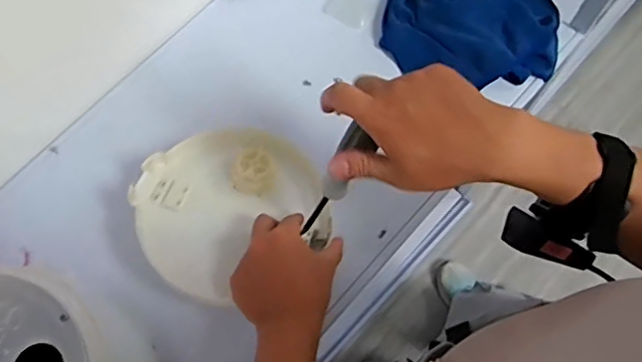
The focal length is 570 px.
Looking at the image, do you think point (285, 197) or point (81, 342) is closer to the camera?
point (81, 342)

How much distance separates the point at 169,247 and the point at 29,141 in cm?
26.3

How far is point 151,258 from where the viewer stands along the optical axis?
0.595 m

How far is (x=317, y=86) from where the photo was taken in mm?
723

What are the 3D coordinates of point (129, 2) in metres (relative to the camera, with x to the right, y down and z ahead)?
(-0.262, -0.244, 0.762)

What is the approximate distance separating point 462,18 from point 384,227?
279 millimetres

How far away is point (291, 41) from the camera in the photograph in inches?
29.04

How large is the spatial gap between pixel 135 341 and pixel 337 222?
0.250 m

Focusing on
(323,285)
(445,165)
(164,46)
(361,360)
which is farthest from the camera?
(361,360)

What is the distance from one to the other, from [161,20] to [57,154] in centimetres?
23.7

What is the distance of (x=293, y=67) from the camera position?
28.68 inches

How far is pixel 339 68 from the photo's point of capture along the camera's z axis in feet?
2.406

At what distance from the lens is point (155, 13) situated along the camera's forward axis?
2.585ft

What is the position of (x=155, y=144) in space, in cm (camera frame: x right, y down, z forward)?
(-20.8, -4.6, 71.2)

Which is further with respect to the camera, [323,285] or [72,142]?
[72,142]

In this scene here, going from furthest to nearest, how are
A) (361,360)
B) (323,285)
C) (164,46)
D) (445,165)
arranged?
(361,360) → (164,46) → (323,285) → (445,165)

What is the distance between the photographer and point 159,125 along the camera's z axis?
72.0 cm

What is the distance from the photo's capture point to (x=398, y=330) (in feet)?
5.298

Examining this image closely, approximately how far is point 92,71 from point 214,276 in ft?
1.176

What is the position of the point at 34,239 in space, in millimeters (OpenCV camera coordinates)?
(-340, 68, 677)

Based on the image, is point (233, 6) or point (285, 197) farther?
point (233, 6)

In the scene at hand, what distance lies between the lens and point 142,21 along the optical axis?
2.561 feet

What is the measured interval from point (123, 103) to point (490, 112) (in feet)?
1.675
